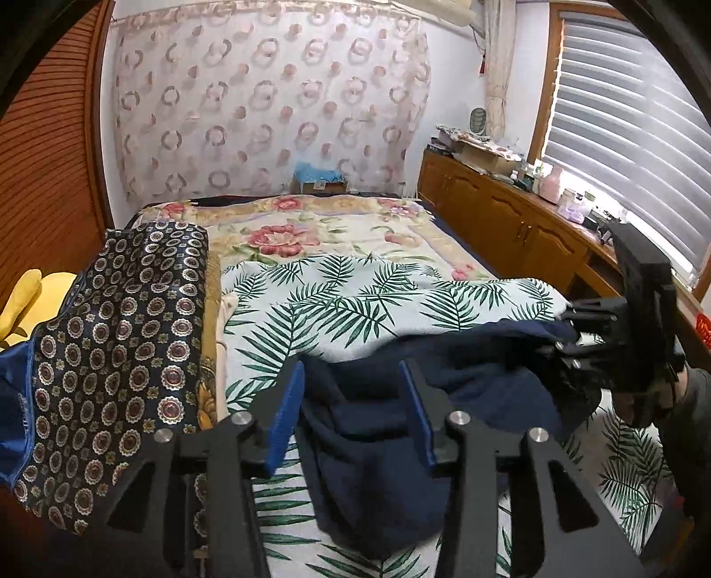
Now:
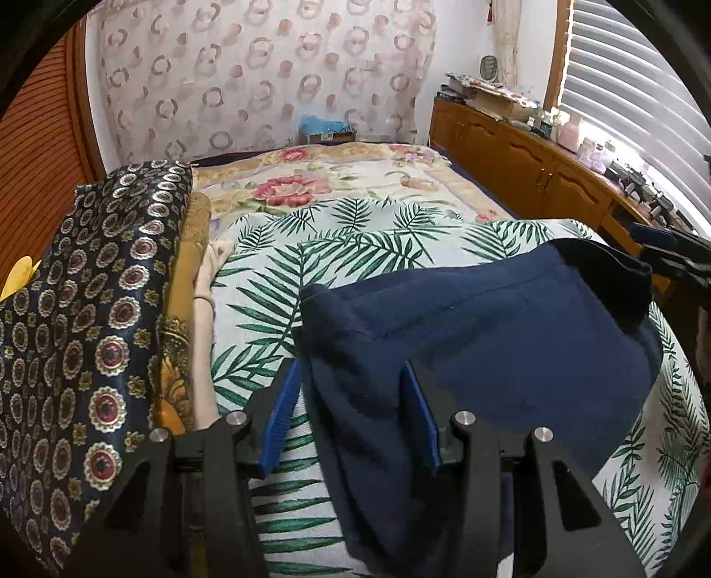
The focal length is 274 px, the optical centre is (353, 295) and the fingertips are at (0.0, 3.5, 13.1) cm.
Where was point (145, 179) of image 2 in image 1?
[172, 241]
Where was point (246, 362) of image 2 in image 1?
[250, 392]
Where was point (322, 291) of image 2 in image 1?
[309, 347]
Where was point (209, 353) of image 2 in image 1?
[223, 383]
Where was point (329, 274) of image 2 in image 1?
[313, 330]
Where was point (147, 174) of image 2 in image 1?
[173, 235]
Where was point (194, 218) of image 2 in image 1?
[211, 277]
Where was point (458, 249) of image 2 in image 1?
[417, 313]
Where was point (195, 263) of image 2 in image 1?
[214, 316]
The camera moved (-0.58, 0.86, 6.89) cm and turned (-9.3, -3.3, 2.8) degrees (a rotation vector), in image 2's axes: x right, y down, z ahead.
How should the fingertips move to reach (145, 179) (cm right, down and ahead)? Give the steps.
Same point in image 1: (172, 241)
Lens distortion: too large to triangulate
Estimated depth: about 15.2 cm
Right of the camera: about -16.1 cm
Down from the camera: about -9.0 cm
From the fingertips = (right, down, depth) - fingertips = (-16.1, -9.0, 15.2) - (0.0, 3.5, 13.1) = (-16.1, -12.5, 2.1) cm
Would the fingertips close on that exact spot? no
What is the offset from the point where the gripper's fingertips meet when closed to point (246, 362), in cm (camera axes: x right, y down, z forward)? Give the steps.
Same point in image 1: (250, 392)
Lens distortion: too large to triangulate
Estimated depth: about 15.4 cm
Right of the camera: about -6.5 cm
Down from the camera: about 4.1 cm
From the fingertips = (right, down, depth) - fingertips = (-6.5, 4.1, 15.4) - (0.0, 3.5, 13.1) = (-6.5, 0.6, 2.3) cm
Would the fingertips close on that exact spot? no
